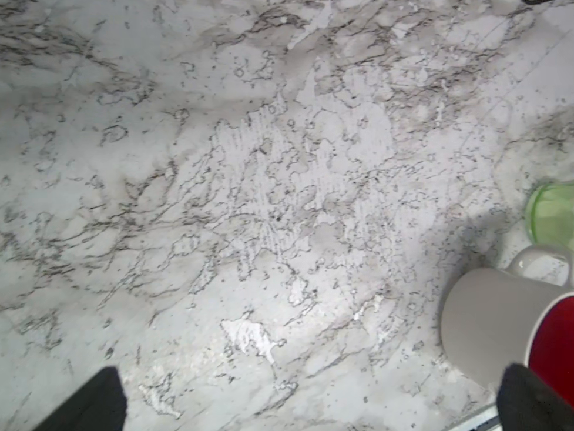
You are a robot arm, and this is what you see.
Scanning upward from the bottom edge of the image, which of the white cup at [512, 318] or the handle do you hit last? Answer: the handle
After a quarter turn clockwise of the image, which of the handle or the white cup lies closer to the left edge? Answer: the white cup
